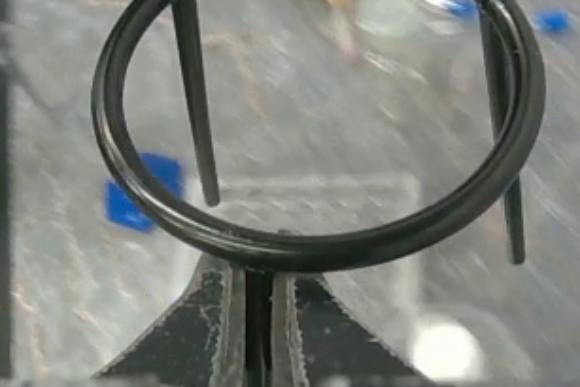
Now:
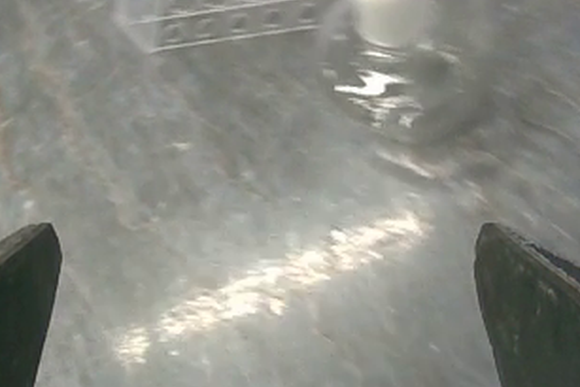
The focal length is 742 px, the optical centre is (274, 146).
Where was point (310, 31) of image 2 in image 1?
hidden
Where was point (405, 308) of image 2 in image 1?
out of view
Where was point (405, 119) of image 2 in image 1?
out of view
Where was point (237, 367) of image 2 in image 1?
out of view
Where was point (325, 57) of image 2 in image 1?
hidden
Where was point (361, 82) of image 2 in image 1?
out of view
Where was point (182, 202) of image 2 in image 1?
out of view
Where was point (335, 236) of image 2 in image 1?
out of view
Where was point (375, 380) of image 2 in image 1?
out of view
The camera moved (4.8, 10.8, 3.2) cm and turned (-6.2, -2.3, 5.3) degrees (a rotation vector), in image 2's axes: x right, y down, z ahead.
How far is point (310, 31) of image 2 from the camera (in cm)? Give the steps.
Match in image 1: hidden, so can't triangulate
Depth ≈ 38.1 cm
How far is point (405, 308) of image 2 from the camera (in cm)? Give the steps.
Match in image 1: out of view, so can't triangulate
Depth ≈ 31.3 cm
